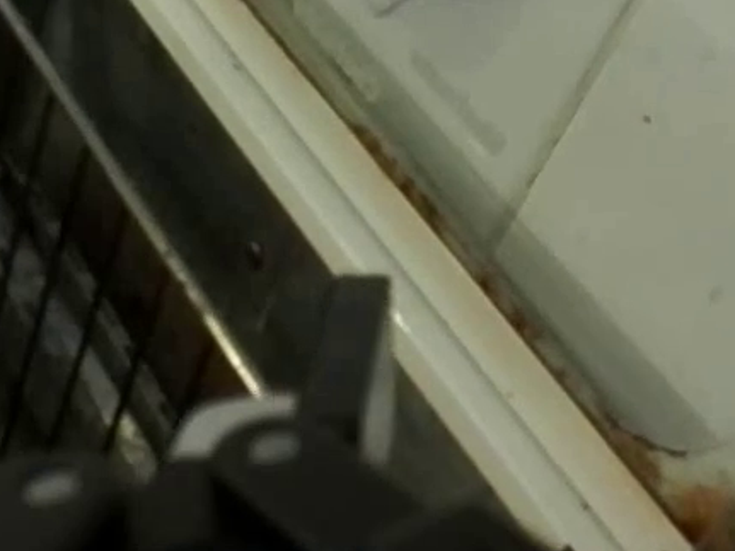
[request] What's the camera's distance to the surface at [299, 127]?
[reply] 0.295 metres
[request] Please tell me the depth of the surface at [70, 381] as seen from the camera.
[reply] 0.317 metres
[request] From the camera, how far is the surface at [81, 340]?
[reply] 0.320 metres
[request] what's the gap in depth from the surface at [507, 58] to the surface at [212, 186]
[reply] 0.056 metres
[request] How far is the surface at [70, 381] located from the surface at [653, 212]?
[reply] 0.151 metres
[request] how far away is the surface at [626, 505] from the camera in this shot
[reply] 0.231 metres
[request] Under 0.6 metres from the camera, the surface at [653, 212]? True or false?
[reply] True
